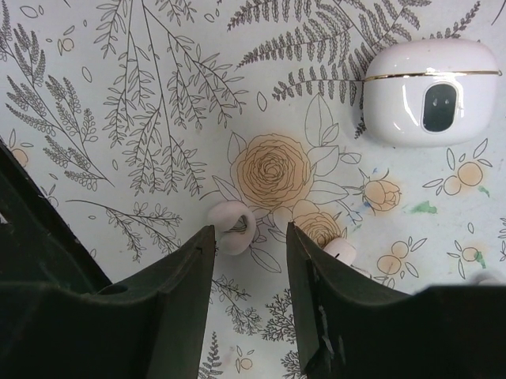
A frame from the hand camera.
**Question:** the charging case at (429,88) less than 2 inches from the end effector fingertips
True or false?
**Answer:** false

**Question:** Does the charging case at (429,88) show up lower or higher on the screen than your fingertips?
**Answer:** higher

